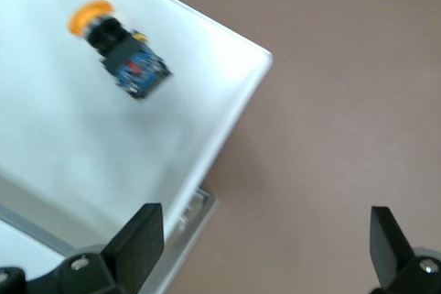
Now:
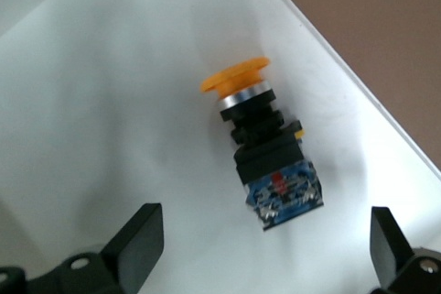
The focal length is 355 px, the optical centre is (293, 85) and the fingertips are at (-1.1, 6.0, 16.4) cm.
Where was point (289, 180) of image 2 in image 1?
[137, 63]
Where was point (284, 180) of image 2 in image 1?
[134, 64]
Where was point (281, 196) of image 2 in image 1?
[136, 74]
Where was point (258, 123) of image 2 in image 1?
[108, 36]
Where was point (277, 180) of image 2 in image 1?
[129, 64]
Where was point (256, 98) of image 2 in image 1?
[102, 22]
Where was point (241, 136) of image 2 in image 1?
[102, 49]
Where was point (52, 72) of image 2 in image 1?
out of view
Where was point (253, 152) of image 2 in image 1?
[110, 53]
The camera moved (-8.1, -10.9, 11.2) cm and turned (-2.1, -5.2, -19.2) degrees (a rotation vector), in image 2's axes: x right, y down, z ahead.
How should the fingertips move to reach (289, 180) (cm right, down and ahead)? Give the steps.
In image 1: (137, 63)
Lens distortion: small
Corrected for the turn = (137, 63) rotated by (2.1, 5.2, 19.2) degrees = (190, 8)
Disparity in y = 8 - 180 = -172 px
Pixels from centre = 8 - 85 = -77 px
Depth = (focal length · move down - pixels from centre · move ahead) / disparity = (355 · (-10.9) - (-77) · 11.2) / (-172) = (-3869.5 - (-862.4)) / (-172) = -3007.1 / (-172) = 17.5 cm
Right of the camera = (x - centre x) · depth / focal length = (289 - 293) · 17.5 / 355 = -0.2 cm
Down from the camera = (y - centre y) · depth / focal length = (180 - 85) · 17.5 / 355 = 4.7 cm
From the fingertips = (right, down, depth) - fingertips = (-0.2, 4.7, 17.5) - (-1.1, 6.0, 16.4) = (0.9, -1.3, 1.1) cm
Would closing now pinch that exact spot? maybe
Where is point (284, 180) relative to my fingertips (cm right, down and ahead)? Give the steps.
In image 1: (134, 64)
Lens distortion: small
Corrected for the turn = (134, 64) rotated by (2.1, 5.2, 19.2) degrees = (187, 8)
Disparity in y = 8 - 180 = -172 px
Pixels from centre = 8 - 85 = -77 px
Depth = (focal length · move down - pixels from centre · move ahead) / disparity = (355 · (-10.9) - (-77) · 11.2) / (-172) = (-3869.5 - (-862.4)) / (-172) = -3007.1 / (-172) = 17.5 cm
Right of the camera = (x - centre x) · depth / focal length = (284 - 293) · 17.5 / 355 = -0.4 cm
Down from the camera = (y - centre y) · depth / focal length = (180 - 85) · 17.5 / 355 = 4.7 cm
From the fingertips = (right, down, depth) - fingertips = (-0.4, 4.7, 17.5) - (-1.1, 6.0, 16.4) = (0.7, -1.3, 1.1) cm
Would closing now pinch that exact spot? maybe
